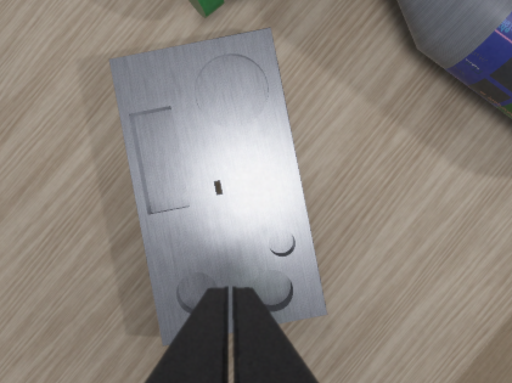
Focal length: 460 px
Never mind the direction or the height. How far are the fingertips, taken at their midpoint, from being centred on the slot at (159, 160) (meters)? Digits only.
0.06
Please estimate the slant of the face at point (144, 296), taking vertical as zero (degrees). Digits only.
90
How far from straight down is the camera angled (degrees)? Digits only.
3
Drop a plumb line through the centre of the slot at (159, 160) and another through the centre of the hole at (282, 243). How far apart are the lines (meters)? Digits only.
0.09
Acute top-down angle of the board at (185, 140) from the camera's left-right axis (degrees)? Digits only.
79
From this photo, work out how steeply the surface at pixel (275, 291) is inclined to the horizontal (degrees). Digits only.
0
